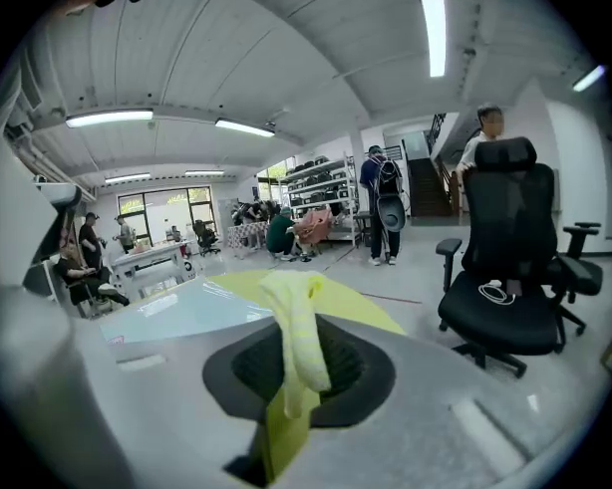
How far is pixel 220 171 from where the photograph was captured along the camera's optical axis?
13.431 feet

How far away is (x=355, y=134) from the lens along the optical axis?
111.21 inches

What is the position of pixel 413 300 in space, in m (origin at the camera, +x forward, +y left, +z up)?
(1.192, -0.991, -0.521)

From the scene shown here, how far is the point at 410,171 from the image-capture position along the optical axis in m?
4.755

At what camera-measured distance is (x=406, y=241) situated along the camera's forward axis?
112.43 inches

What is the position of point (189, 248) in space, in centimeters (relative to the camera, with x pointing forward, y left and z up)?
(448.8, 404.9, -16.3)

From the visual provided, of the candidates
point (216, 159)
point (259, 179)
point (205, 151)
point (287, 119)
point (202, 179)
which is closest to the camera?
point (287, 119)

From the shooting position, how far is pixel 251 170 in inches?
196.74

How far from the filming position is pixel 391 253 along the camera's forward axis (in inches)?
76.96

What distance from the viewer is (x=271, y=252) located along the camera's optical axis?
2.915 metres

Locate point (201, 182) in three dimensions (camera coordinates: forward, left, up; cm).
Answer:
(466.6, 385.7, 227.8)

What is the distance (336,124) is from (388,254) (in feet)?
10.208

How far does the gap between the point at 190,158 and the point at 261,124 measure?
223.7 centimetres

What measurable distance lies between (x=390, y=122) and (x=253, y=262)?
412.5 cm

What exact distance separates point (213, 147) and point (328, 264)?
3797mm

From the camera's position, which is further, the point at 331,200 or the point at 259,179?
the point at 259,179

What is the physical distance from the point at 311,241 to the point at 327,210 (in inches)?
30.28

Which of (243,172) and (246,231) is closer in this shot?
(246,231)

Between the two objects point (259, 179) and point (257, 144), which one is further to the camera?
point (259, 179)

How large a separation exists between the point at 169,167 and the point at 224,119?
3084 millimetres

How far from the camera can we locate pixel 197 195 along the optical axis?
4723 millimetres

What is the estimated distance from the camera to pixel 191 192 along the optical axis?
4.558 m

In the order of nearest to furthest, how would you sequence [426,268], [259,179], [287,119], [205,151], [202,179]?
[426,268]
[287,119]
[205,151]
[202,179]
[259,179]
